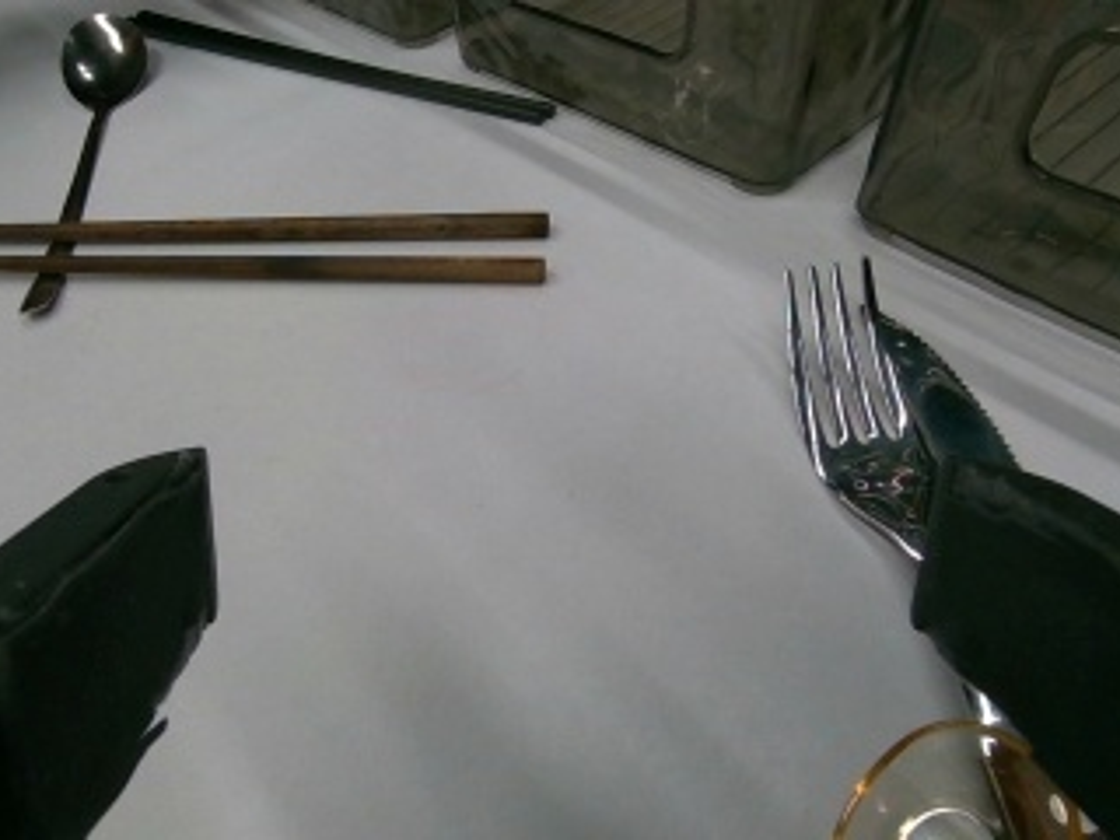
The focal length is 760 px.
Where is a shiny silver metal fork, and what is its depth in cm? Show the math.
Position in the image: (866, 446)
Endpoints: (804, 431), (900, 399)
Size in pixels = √((900 − 804)² + (431 − 399)²) = 101 px
Actual size ≈ 2.3 cm
Distance from the camera = focal length × actual size / size in pixels = 760 × 2.3 / 101 = 17.3 cm
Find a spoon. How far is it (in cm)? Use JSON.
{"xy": [103, 61], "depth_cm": 32.2}
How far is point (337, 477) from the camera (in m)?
0.180
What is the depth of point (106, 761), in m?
0.065
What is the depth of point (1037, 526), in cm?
6.9
